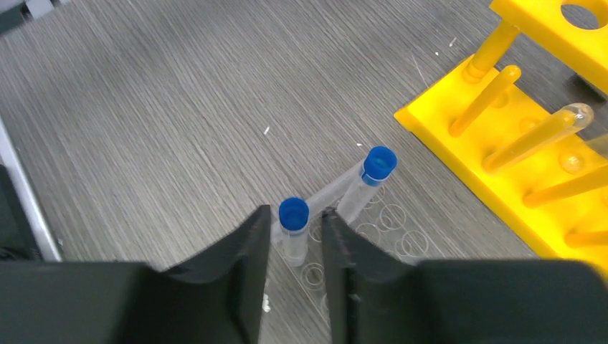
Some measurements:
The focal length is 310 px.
<question>How far does point (x=555, y=319) lie from the point of view of this shot in inches? Return JSON.</question>
<answer>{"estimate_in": 1.2}</answer>
<question>Tell me the distance from the viewpoint to point (x=515, y=185). Give it in inches. Return JSON.</question>
<answer>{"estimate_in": 7.8}</answer>
<question>Estimate depth: point (x=80, y=117). Give it in inches. Return JSON.</question>
<answer>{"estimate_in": 9.8}</answer>
<question>Depth to point (x=530, y=167), please. Give it in inches. Return JSON.</question>
<answer>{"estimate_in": 7.9}</answer>
<question>camera to point (x=217, y=76) distance pls
Give it in inches. Return JSON.</question>
<answer>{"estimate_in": 9.9}</answer>
<question>Could you estimate how far point (x=391, y=73) is from the camera in inches? Return JSON.</question>
<answer>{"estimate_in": 9.6}</answer>
<question>What depth would a depth sensor at the camera report for point (x=19, y=254) in inches? Return JSON.</question>
<answer>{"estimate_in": 8.3}</answer>
